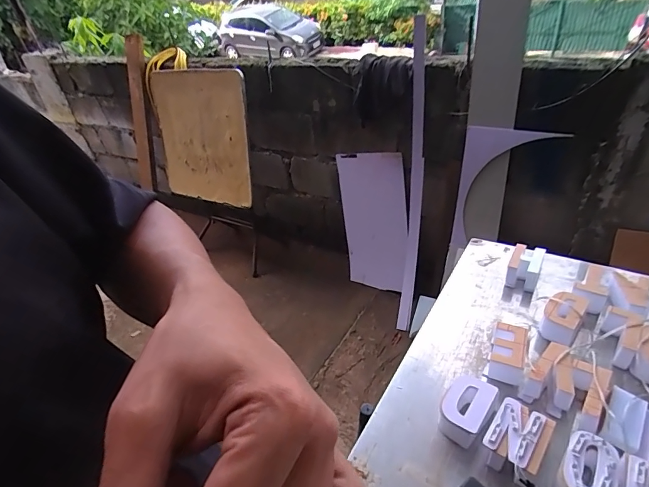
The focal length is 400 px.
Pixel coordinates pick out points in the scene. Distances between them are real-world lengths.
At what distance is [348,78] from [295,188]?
0.687 m

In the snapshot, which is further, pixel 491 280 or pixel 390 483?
pixel 491 280

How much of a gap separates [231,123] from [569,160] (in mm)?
1380

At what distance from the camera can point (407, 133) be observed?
160.3 centimetres

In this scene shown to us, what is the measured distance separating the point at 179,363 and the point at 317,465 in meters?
0.064

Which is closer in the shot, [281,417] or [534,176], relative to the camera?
[281,417]

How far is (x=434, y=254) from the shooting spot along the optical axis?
5.921ft

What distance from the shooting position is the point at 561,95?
4.147 feet

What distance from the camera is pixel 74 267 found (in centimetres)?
25.2

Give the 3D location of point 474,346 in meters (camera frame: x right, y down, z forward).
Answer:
(0.256, 0.175, 0.686)

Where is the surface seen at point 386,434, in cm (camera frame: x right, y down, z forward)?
(8.8, 27.4, 57.6)

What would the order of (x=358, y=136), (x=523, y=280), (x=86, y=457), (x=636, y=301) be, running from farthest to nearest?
(x=358, y=136) > (x=523, y=280) > (x=636, y=301) > (x=86, y=457)

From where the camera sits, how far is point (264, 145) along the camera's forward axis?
2084 millimetres

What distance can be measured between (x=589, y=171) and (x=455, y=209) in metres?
0.460

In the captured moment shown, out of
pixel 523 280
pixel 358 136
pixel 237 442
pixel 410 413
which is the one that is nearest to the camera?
pixel 237 442

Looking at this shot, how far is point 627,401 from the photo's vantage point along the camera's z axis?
0.562 m

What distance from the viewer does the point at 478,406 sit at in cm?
56.0

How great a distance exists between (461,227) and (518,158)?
1.086 ft

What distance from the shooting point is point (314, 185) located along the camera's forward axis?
2.085 meters

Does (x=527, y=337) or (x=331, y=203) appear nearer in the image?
(x=527, y=337)

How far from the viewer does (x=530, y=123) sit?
1.359 metres

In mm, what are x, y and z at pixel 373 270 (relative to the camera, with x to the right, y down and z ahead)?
(249, 135, 2034)

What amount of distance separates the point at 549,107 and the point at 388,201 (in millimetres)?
760
